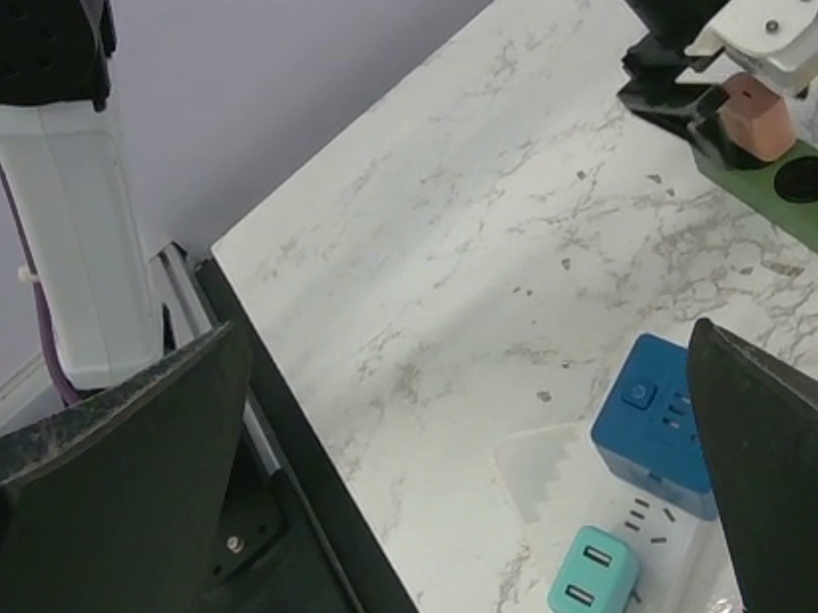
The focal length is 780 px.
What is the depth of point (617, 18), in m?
0.715
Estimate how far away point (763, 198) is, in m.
0.487
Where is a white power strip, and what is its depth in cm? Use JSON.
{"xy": [562, 488], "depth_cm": 40.7}
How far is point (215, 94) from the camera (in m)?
0.786
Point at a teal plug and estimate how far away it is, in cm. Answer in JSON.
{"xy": [592, 588], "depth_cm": 33.4}
